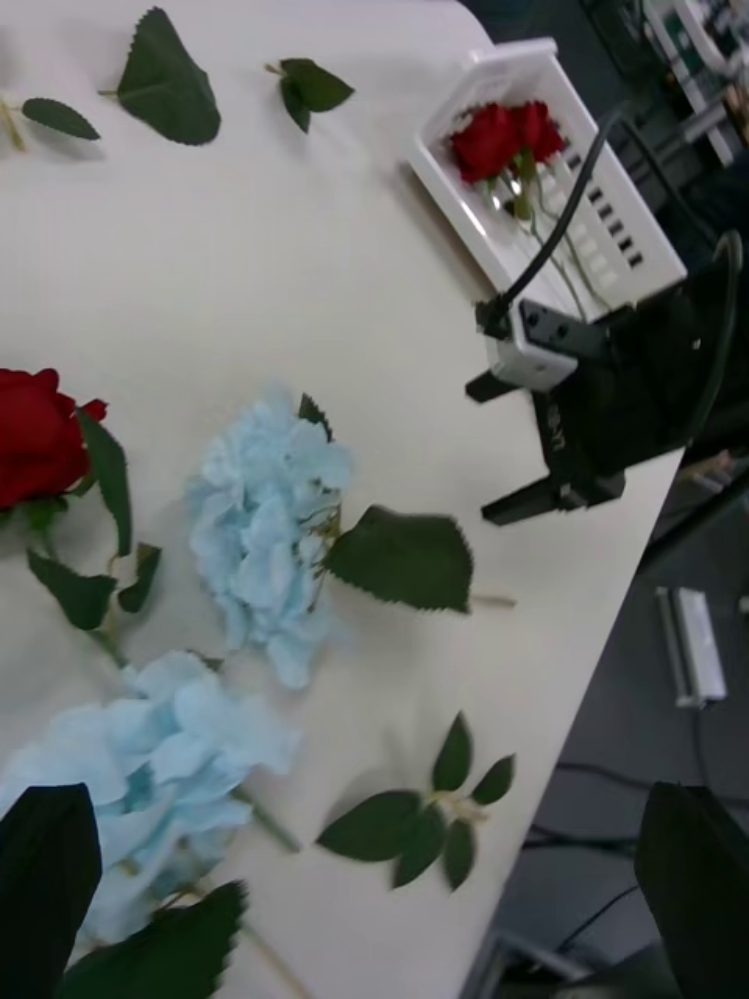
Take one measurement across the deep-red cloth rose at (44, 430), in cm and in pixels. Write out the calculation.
Real size ≈ 6.3 cm
Edge pixels: (44, 370), (44, 497)
Apparent size = 497 − 370 = 127 px
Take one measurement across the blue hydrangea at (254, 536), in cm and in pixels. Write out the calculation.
Real size ≈ 7.7 cm
Edge pixels: (193, 530), (325, 544)
Apparent size = √((325 − 193)² + (544 − 530)²) = 133 px
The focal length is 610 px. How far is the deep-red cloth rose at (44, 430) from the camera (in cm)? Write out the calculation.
Distance from the camera = focal length × real size / apparent size = 610 × 6.3 / 127 = 30.3 cm
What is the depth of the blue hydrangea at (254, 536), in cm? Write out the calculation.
Distance from the camera = focal length × real size / apparent size = 610 × 7.7 / 133 = 35.3 cm
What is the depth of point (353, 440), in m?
0.491
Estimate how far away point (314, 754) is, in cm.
38.4
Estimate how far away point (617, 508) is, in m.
0.721
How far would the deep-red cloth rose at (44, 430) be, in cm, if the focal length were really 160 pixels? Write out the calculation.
Distance from the camera = focal length × real size / apparent size = 160 × 6.3 / 127 = 7.9 cm
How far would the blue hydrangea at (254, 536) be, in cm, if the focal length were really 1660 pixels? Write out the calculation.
Distance from the camera = focal length × real size / apparent size = 1660 × 7.7 / 133 = 96.1 cm
